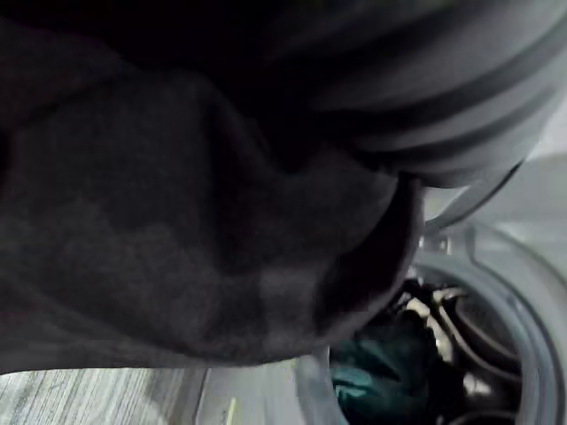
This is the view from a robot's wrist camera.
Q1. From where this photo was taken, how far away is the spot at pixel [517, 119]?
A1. Roughly 60 mm from the viewpoint.

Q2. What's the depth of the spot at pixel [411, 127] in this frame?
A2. Estimated at 68 mm.

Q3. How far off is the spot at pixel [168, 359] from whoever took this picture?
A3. Looks like 81 mm.

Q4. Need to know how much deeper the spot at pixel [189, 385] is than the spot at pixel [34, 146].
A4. Just about 528 mm.

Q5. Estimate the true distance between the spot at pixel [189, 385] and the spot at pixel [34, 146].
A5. 666 mm

